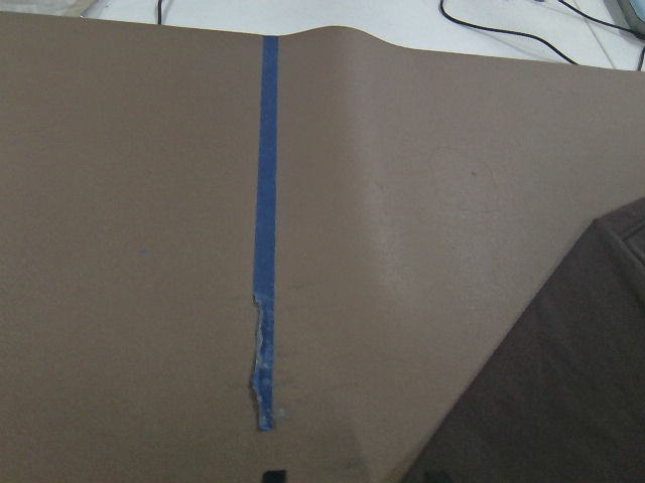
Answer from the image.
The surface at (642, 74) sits 361mm from the camera.
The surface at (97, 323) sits 198mm from the camera.
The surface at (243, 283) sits 217mm from the camera.
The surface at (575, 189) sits 282mm from the camera.
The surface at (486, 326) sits 222mm from the camera.
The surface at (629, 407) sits 210mm from the camera.
